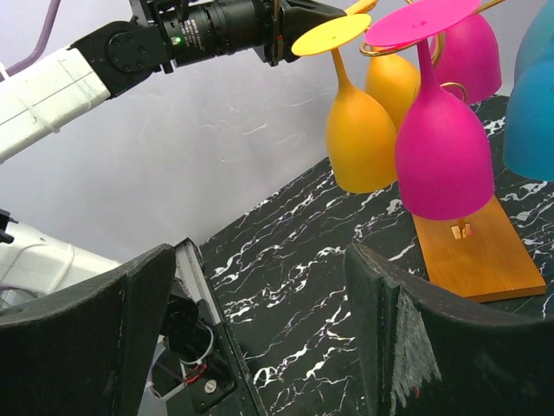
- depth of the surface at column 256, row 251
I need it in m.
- ~0.673 m.
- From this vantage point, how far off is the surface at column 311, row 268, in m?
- ~0.581 m.
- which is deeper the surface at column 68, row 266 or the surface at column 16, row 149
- The surface at column 68, row 266.
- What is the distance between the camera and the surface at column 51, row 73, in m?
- ~0.315 m.
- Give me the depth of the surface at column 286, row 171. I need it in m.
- ~0.811 m.
